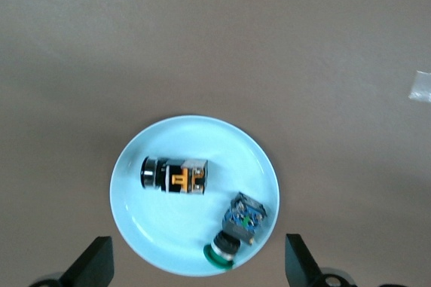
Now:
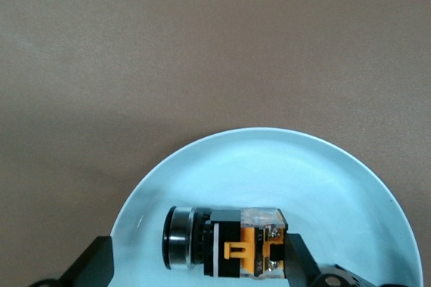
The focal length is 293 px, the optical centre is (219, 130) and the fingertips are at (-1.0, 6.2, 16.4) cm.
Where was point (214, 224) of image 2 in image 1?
[166, 166]
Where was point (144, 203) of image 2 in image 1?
[132, 153]
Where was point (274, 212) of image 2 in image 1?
[204, 161]
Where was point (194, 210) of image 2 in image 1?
[158, 159]
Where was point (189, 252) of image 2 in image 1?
[154, 179]
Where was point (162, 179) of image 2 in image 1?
[142, 141]
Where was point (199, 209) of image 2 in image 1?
[161, 158]
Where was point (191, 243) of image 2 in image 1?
[155, 175]
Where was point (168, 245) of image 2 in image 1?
[143, 176]
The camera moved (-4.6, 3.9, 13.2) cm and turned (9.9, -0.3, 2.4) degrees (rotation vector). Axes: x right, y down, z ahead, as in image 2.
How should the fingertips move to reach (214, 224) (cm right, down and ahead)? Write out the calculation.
Match in image 1: (166, 166)
Lens distortion: small
With the camera's turn undone = (166, 166) rotated by (-9.9, 0.3, -2.4) degrees = (168, 221)
Disparity in x = 168 - 214 = -46 px
Pixels from centre = 168 - 219 = -51 px
Depth = (focal length * move right - pixels from centre * move ahead) / disparity = (293 * (-4.6) - (-51) * 13.2) / (-46) = (-1347.8 - (-673.2)) / (-46) = -674.6 / (-46) = 14.7 cm
Right of the camera = (x - centre x) * depth / focal length = (214 - 219) * 14.7 / 293 = -0.3 cm
Down from the camera = (y - centre y) * depth / focal length = (224 - 130) * 14.7 / 293 = 4.7 cm
Offset = (right, down, depth) - fingertips = (-0.3, 4.7, 14.7) - (-1.0, 6.2, 16.4) = (0.7, -1.5, -1.7) cm
Would the fingertips close on that exact spot? maybe
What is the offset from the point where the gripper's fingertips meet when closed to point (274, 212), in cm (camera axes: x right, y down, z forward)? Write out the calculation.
Match in image 1: (204, 161)
Lens distortion: small
With the camera's turn undone = (204, 161) rotated by (-9.9, 0.3, -2.4) degrees = (207, 214)
Disparity in x = 207 - 274 = -67 px
Pixels from centre = 207 - 219 = -12 px
Depth = (focal length * move right - pixels from centre * move ahead) / disparity = (293 * (-4.6) - (-12) * 13.2) / (-67) = (-1347.8 - (-158.4)) / (-67) = -1189.4 / (-67) = 17.8 cm
Right of the camera = (x - centre x) * depth / focal length = (274 - 219) * 17.8 / 293 = 3.3 cm
Down from the camera = (y - centre y) * depth / focal length = (212 - 130) * 17.8 / 293 = 5.0 cm
Offset = (right, down, depth) - fingertips = (3.3, 5.0, 17.8) - (-1.0, 6.2, 16.4) = (4.3, -1.2, 1.4) cm
Would the fingertips close on that exact spot? maybe
